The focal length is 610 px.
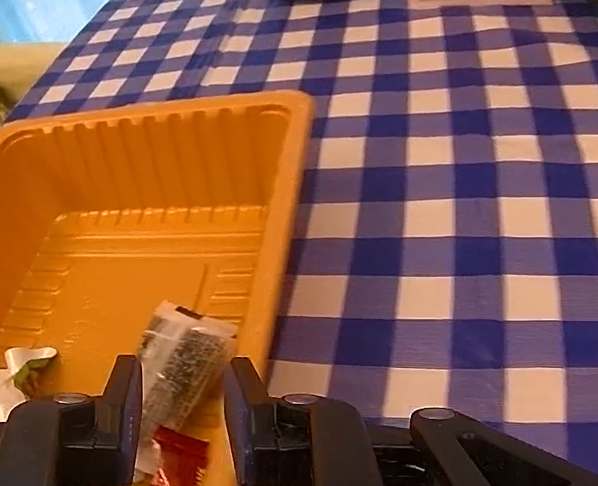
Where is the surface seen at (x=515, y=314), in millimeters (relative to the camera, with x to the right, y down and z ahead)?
(109, 35, 296)

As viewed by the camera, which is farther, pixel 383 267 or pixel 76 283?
pixel 76 283

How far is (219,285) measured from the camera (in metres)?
0.35

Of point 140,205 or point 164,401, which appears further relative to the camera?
point 140,205

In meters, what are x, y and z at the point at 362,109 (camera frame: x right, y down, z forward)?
(0.046, -0.092, 0.427)

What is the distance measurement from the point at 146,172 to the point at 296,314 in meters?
0.14

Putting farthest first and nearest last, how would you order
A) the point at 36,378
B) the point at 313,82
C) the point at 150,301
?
the point at 313,82 > the point at 150,301 > the point at 36,378

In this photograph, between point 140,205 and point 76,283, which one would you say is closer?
point 76,283

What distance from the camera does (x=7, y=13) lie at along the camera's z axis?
123.2cm

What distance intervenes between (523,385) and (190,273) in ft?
0.63

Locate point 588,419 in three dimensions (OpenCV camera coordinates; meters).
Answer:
(0.133, 0.078, 0.250)

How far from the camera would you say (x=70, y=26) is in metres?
1.19

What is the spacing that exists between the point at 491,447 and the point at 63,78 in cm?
57.3

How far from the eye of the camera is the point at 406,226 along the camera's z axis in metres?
0.35

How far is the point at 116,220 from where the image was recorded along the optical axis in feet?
1.30

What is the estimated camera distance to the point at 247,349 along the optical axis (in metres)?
0.23

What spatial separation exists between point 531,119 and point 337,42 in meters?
0.19

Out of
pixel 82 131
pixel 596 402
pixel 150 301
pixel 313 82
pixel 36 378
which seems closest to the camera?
pixel 596 402

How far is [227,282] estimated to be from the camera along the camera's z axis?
0.35m

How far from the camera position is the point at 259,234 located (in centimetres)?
36.7

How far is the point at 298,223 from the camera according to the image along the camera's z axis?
0.37m

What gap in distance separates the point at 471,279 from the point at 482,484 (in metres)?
0.25

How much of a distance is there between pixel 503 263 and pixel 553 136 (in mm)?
108
